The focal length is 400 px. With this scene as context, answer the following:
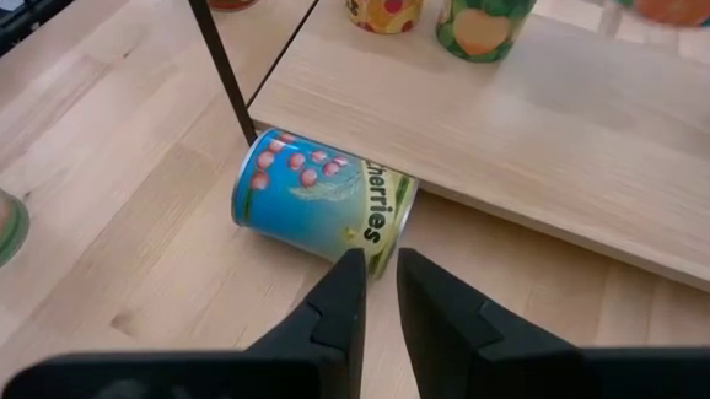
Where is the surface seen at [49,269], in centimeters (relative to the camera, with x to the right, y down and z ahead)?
(-20.0, 4.6, 25.6)

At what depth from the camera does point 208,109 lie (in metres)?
0.326

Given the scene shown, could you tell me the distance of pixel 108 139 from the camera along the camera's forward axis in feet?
1.004

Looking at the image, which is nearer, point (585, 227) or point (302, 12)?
point (585, 227)

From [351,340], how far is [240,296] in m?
0.213

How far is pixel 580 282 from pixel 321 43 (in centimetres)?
25.6

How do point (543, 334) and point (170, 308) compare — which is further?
point (170, 308)

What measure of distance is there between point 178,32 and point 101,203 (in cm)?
17.7

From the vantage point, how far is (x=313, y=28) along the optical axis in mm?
315

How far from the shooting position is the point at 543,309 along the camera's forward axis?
268mm

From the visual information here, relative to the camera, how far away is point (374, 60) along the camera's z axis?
0.303 m

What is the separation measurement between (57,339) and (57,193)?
0.105m

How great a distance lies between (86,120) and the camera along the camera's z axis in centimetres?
31.2

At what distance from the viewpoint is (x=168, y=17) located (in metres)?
0.372

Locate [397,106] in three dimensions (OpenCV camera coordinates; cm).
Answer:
(3.0, -6.5, 28.4)

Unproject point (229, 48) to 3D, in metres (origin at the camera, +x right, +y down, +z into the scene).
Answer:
(-0.113, -0.135, 0.359)

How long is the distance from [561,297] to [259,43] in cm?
32.1

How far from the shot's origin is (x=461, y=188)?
256 millimetres

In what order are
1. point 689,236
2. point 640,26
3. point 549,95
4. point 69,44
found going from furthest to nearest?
point 640,26 > point 69,44 > point 549,95 > point 689,236

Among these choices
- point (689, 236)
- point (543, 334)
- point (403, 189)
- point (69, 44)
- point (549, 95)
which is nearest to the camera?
point (543, 334)

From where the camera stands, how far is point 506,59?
314mm

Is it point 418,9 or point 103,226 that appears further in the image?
point 418,9

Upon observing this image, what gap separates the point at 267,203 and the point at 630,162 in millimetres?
244
